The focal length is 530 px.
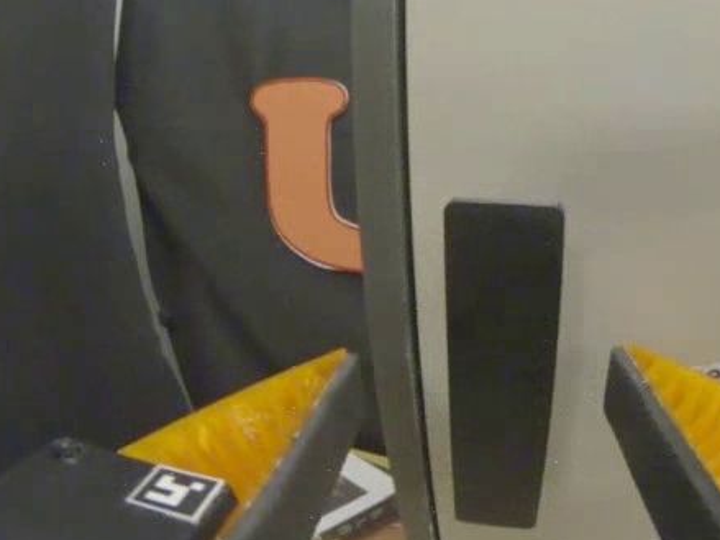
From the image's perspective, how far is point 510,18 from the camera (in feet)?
0.478

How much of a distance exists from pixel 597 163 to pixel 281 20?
0.614 meters

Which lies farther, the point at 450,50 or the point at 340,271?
the point at 340,271

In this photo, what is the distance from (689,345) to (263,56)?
0.661m

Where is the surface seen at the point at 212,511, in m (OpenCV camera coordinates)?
(-0.027, 0.049, 0.079)

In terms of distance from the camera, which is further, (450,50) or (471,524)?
(471,524)

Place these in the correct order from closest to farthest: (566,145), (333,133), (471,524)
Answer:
(566,145) → (471,524) → (333,133)

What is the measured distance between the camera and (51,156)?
711 millimetres

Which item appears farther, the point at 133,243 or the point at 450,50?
the point at 133,243

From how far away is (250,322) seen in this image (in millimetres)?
814

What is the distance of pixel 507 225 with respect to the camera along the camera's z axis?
0.171 meters

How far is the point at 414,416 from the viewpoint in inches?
8.45

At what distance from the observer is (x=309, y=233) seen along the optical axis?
71.6 cm

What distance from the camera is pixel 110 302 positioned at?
0.832 meters

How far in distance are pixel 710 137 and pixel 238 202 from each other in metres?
0.679

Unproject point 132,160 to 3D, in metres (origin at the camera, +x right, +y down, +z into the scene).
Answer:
(-0.383, -0.181, 0.800)

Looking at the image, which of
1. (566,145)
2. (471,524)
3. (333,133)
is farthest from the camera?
(333,133)

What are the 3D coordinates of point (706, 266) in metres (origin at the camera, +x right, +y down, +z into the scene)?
(0.113, 0.005, 0.149)

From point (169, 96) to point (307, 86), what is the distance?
0.805ft

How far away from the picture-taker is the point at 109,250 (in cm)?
81.8

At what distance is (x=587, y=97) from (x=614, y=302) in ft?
0.264

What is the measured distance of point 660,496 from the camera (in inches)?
3.65

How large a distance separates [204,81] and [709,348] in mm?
735
